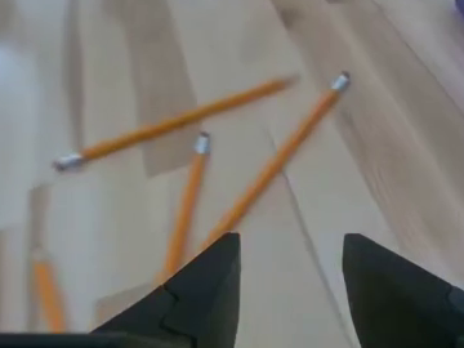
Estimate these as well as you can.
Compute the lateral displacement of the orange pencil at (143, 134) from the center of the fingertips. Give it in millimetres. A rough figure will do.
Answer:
Just about 92 millimeters left.
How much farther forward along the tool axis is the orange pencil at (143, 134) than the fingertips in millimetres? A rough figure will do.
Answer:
Close to 200 millimeters.
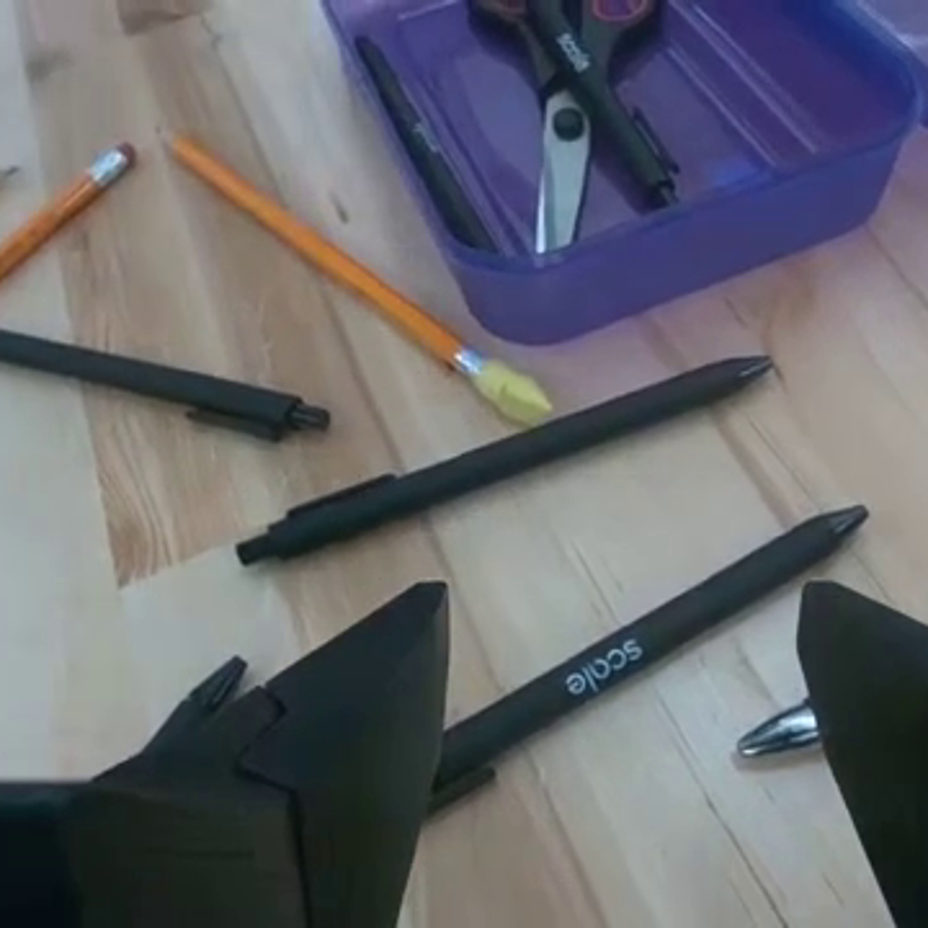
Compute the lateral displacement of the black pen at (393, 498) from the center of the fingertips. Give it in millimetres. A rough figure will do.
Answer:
Just about 50 millimeters left.
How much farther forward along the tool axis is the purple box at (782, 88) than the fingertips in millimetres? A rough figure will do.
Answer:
Close to 211 millimeters.
